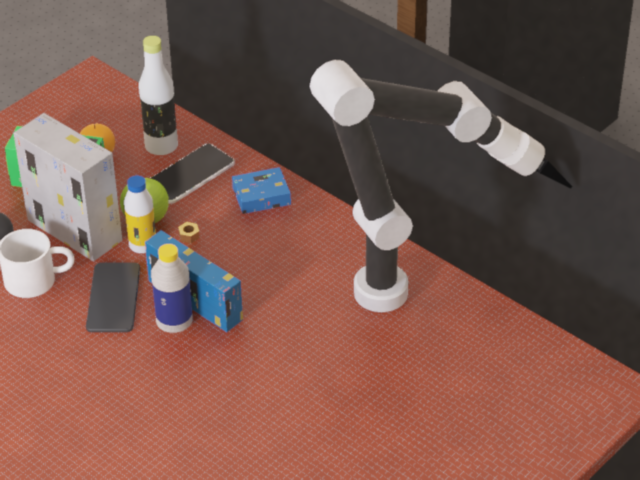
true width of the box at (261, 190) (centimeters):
9
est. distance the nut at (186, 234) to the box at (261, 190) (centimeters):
16
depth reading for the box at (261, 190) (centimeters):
304
